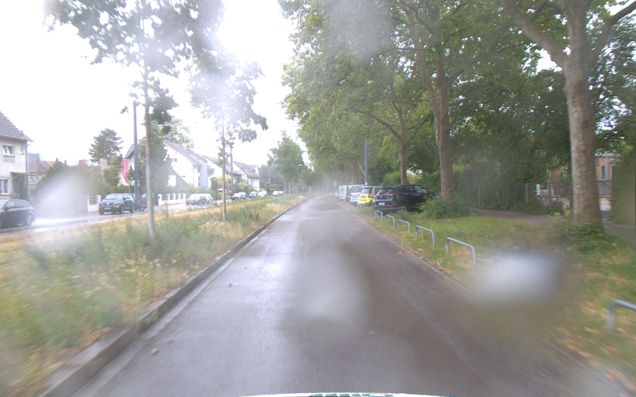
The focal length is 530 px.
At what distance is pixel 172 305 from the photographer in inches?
267

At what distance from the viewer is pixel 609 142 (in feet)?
64.2

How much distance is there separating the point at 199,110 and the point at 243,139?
5.72 feet

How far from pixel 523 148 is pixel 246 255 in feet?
64.4

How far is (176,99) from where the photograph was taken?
995 cm

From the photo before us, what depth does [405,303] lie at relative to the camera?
22.9 ft

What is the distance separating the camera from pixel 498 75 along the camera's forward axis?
2674cm

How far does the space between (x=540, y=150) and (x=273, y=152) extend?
29.1 m

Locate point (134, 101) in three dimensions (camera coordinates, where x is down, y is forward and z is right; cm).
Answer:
(-159, 953, -335)

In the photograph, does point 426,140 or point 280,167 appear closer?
point 426,140

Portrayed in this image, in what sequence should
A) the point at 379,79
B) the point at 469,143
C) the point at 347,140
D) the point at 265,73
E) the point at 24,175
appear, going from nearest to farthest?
the point at 265,73 → the point at 379,79 → the point at 469,143 → the point at 347,140 → the point at 24,175

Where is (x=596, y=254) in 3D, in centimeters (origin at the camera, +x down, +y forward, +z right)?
(105, 990, 505)

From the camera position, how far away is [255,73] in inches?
659

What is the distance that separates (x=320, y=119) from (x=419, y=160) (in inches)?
498

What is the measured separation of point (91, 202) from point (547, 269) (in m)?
47.4

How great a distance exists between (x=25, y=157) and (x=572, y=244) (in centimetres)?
4695

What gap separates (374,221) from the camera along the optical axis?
22390mm

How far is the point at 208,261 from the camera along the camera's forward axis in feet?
32.8

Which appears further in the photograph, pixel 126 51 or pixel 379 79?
pixel 379 79

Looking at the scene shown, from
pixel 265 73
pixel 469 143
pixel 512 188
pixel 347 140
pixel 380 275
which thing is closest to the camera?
pixel 380 275

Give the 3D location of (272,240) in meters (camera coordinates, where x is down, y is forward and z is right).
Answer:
(1.22, 15.32, -1.45)

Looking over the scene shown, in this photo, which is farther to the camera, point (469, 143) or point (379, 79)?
point (469, 143)

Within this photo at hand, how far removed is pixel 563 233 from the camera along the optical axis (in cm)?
1187
